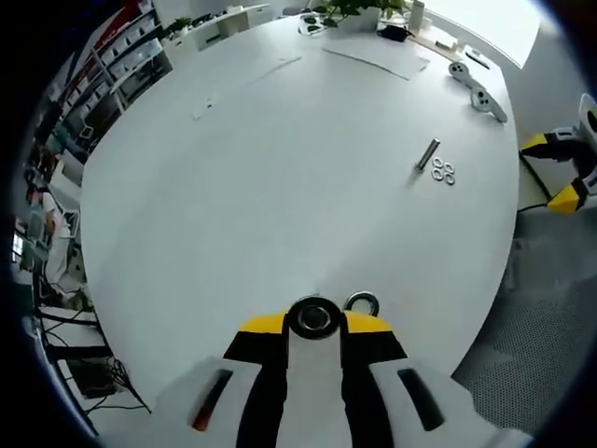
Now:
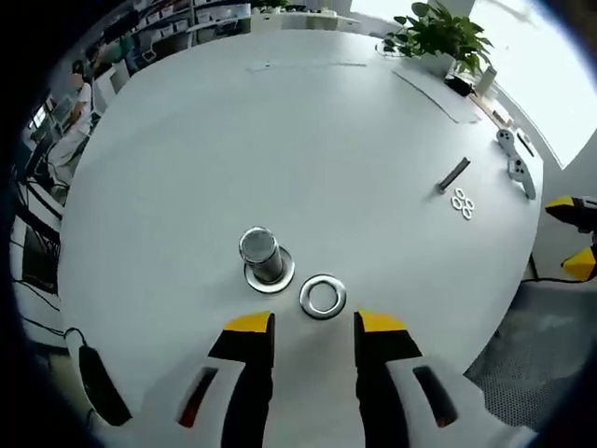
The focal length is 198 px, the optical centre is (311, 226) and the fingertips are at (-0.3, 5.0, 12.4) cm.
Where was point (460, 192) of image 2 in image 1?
[437, 160]
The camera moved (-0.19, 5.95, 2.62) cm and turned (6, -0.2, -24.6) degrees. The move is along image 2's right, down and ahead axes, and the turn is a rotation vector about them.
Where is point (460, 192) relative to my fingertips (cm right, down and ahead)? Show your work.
In image 1: (437, 160)
Lens distortion: too large to triangulate
Depth by eye ≈ 21.4 cm
Right of the camera ≈ 20.8 cm
Down from the camera ≈ -4.7 cm
Offset = (right, down, depth) − fingertips = (20.8, -4.7, 21.4) − (-0.3, 5.0, 12.4) = (21.1, -9.7, 9.0) cm
Between the fingers? no
